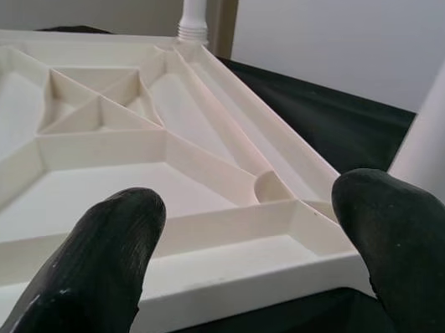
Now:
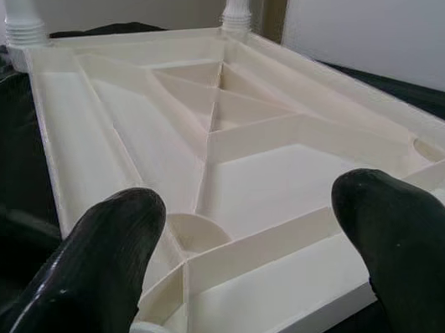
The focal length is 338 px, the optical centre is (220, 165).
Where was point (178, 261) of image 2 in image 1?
hidden
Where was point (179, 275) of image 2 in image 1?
hidden
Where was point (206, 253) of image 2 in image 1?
hidden
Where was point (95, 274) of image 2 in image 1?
on the gripper
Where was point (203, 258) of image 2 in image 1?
hidden
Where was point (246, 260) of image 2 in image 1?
hidden
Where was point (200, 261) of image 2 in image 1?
hidden
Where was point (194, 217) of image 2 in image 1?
hidden
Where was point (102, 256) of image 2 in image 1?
on the gripper
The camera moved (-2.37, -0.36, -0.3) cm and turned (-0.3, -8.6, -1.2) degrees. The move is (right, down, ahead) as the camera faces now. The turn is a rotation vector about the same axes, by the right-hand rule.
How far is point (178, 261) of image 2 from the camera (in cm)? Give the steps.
Same point in image 1: hidden, so can't triangulate
Estimated depth ~ 15.3 cm
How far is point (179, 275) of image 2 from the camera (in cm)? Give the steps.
Same point in image 1: hidden, so can't triangulate
Estimated depth ~ 14.1 cm
